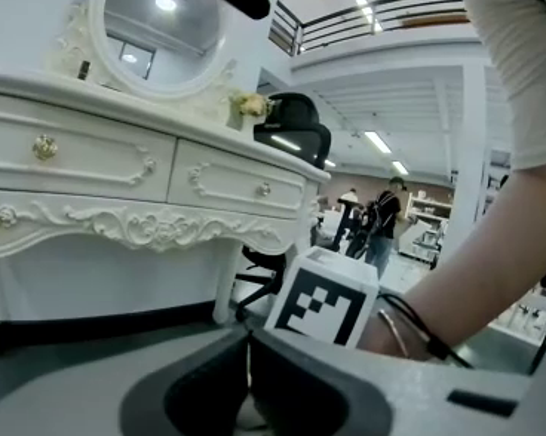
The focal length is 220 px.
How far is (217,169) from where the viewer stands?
0.424 metres

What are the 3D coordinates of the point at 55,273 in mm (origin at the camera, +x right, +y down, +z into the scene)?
(-693, 182, 516)

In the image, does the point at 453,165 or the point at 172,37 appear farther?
the point at 453,165

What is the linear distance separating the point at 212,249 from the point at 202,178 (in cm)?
61.8

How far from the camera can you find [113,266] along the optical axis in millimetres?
661

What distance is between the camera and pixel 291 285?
157mm

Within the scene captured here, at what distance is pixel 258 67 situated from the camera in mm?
917

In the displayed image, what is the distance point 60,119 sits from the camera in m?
0.207

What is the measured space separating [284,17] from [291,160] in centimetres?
401.1

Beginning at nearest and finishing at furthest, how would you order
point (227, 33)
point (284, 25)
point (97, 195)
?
point (97, 195) → point (227, 33) → point (284, 25)

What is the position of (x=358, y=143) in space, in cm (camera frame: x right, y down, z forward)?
(197.6, -171.6, 486.9)

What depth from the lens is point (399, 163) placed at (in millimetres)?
5352

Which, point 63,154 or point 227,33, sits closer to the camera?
point 63,154

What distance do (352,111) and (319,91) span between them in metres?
1.064

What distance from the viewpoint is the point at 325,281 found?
150mm

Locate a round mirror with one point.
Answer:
(163, 18)

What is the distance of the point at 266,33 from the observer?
35.68 inches

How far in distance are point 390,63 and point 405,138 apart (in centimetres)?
250.7
